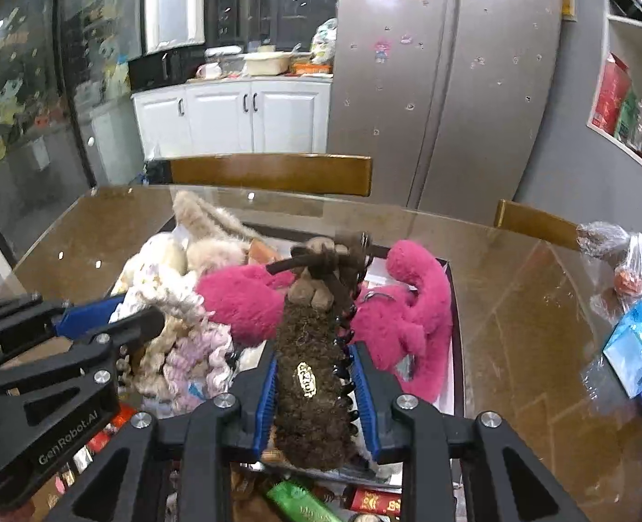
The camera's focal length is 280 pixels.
point <479, 291> depth from viewpoint: 11.7 inches
measured distance point <231, 337> to point <167, 412>: 3.0 inches
point <132, 87> depth: 51.0 inches
point <132, 87> distance from point <372, 126>: 62.9 inches
point <372, 126> camera range: 40.5 inches
